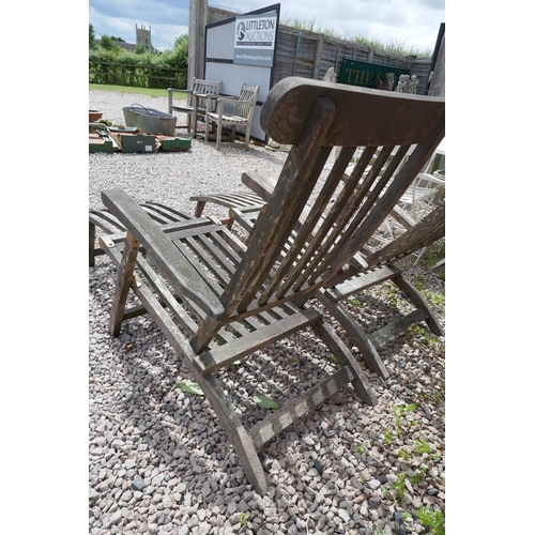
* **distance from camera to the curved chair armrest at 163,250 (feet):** 4.1
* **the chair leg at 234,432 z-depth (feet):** 4.3
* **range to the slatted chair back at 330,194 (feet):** 3.4
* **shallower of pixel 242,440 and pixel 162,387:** pixel 242,440
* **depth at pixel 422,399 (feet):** 5.5
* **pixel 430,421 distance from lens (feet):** 5.2
